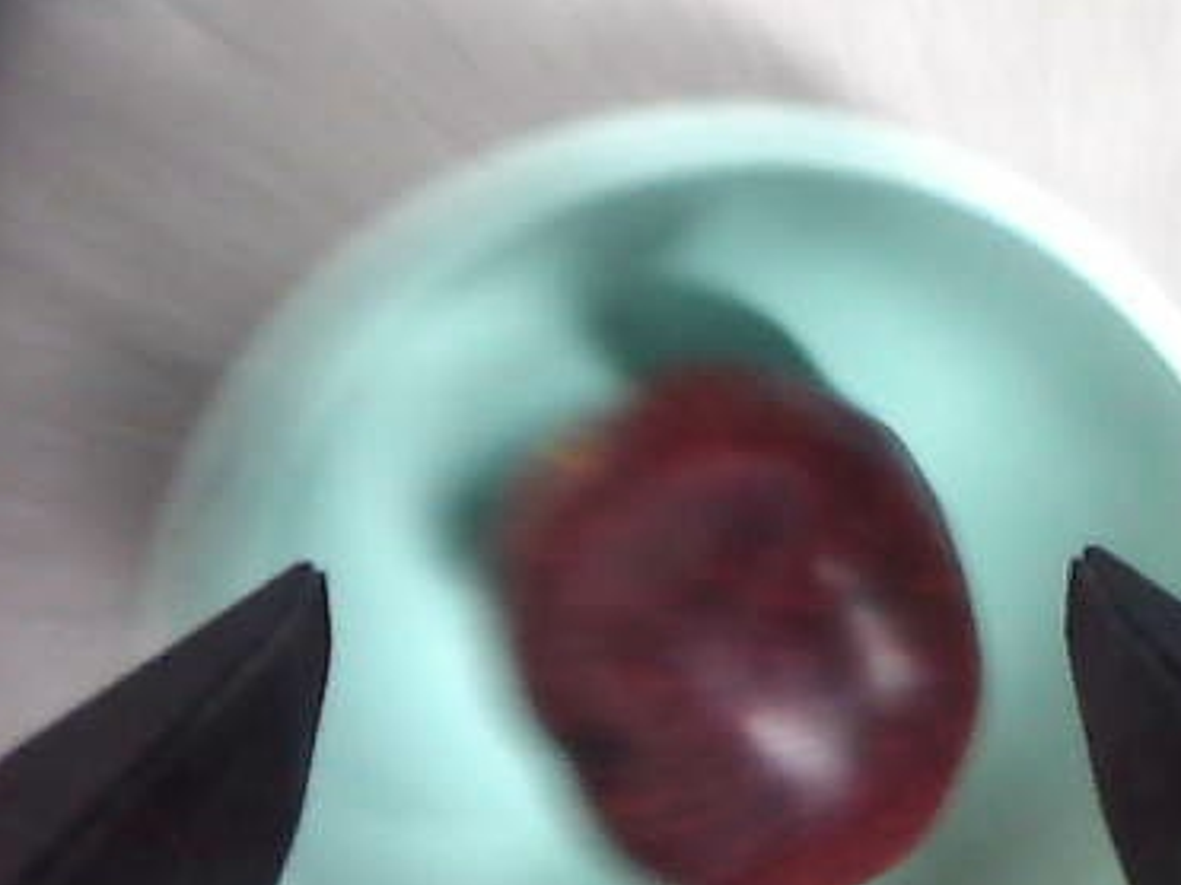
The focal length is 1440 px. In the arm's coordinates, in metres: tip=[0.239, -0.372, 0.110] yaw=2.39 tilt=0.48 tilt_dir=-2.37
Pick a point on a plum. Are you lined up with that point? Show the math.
Plum: pixel (743, 635)
Where the gripper would land: (709, 568)
Offset right in the picture ≈ 0.003 m
Offset up in the picture ≈ -0.006 m
Picture right, in the arm's axes = (cos(yaw), sin(yaw)) = (cos(2.39), sin(2.39)) = (-0.731, 0.683)
Picture up, in the arm's axes = (-sin(yaw), cos(yaw)) = (-0.683, -0.731)
Move = offset right · picture right + offset up · picture up = 0.003 · (-0.731, 0.683) + (-0.006) · (-0.683, -0.731) = (0.002, 0.006) m
Target = tip + move = (0.239, -0.372) + (0.002, 0.006) = (0.241, -0.366) m
Distance to move = √(0.002² + 0.006²) = 0.006 m
Lined up (within 0.02 m)? 0.006 < 0.02, so yes
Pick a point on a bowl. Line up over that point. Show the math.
Bowl: pixel (1112, 348)
Where the gripper would land: (709, 568)
Offset right in the picture ≈ 0.045 m
Offset up in the picture ≈ 0.023 m
Picture right, in the arm's axes = (cos(yaw), sin(yaw)) = (cos(2.39), sin(2.39)) = (-0.731, 0.683)
Picture up, in the arm's axes = (-sin(yaw), cos(yaw)) = (-0.683, -0.731)
Move = offset right · picture right + offset up · picture up = 0.045 · (-0.731, 0.683) + 0.023 · (-0.683, -0.731) = (-0.049, 0.014) m
Target = tip + move = (0.239, -0.372) + (-0.049, 0.014) = (0.190, -0.358) m
Distance to move = √((-0.049)² + 0.014²) = 0.051 m
Already lined up (within 0.02 m)? 0.051 ≥ 0.02, so no
